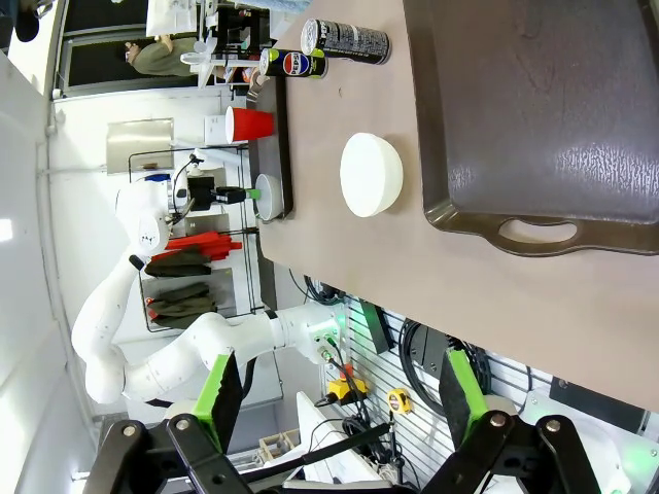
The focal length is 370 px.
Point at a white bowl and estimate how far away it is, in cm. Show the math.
Pixel: (372, 165)
Opposite edges: (371, 134), (371, 215)
Apparent span = 215 - 134 = 81 px
Actual span ≈ 10.4 cm
Depth = focal length * actual span / apparent span = 370 * 10.4 / 81 = 47.5 cm
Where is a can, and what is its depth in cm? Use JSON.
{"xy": [365, 45], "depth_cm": 44.0}
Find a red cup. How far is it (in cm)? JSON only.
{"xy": [245, 124], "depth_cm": 86.6}
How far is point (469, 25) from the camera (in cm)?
32.6
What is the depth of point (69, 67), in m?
3.008
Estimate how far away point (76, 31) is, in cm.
290.8
